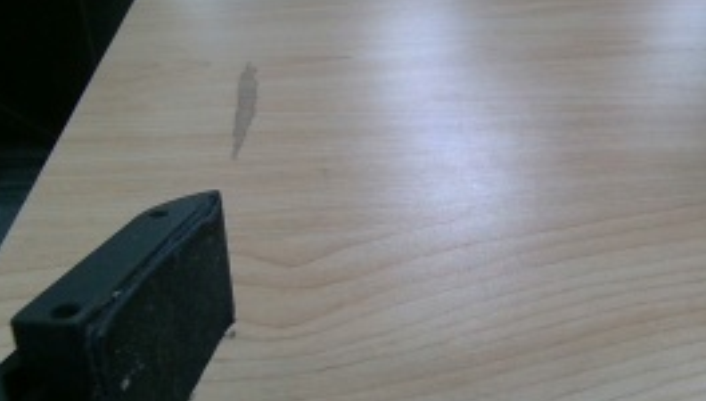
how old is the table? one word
Unknown
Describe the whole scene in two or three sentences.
A pale wood-grain surface fills most of the view, with soft glare from overhead light and one narrow grey mark near the upper left. A black gripper finger with a worn, scuffed inner face sticks in at the lower left. Past the left edge of the surface it's dark.
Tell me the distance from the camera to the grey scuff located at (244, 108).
10.6 inches.
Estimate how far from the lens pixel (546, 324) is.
6.4 inches.
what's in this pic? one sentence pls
A light wood-grain tabletop with a grey mark on it, and a black gripper finger reaching in from the lower left.
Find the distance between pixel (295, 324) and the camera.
6.6 inches.
